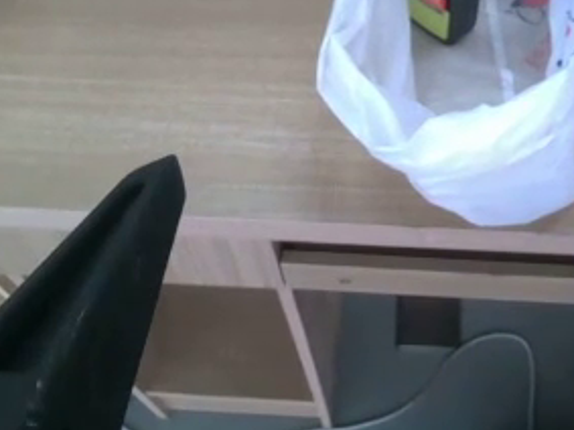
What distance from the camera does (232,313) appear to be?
1.119m

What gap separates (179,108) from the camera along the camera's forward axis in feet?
1.870

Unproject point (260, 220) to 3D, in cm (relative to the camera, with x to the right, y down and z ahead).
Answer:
(-1.9, 0.4, 50.4)

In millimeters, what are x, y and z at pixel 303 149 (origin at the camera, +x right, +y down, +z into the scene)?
(13, -51, 535)

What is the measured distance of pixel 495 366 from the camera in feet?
3.720

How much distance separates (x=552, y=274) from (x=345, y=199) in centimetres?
19.5

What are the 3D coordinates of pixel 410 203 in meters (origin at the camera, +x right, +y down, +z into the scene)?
(0.092, -0.008, 0.499)

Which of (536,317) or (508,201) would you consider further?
(536,317)

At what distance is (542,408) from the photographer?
1.086 meters

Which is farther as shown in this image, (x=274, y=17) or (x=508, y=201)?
(x=274, y=17)

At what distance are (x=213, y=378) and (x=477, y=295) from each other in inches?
22.58

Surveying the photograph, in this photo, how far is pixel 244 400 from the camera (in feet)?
3.497

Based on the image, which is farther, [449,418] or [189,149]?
[449,418]

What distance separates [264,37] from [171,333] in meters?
0.630

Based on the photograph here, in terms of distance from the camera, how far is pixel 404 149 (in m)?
0.409

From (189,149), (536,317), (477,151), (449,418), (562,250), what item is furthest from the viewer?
(536,317)

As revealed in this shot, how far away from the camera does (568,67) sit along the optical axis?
0.415 m

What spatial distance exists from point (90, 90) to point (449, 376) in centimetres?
79.4

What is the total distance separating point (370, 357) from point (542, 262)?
657 mm

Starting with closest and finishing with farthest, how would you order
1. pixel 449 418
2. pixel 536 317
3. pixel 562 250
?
pixel 562 250 → pixel 449 418 → pixel 536 317

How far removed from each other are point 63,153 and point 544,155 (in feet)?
1.197

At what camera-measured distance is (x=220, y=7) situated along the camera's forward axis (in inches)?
25.05

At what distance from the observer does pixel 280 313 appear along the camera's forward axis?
3.647ft
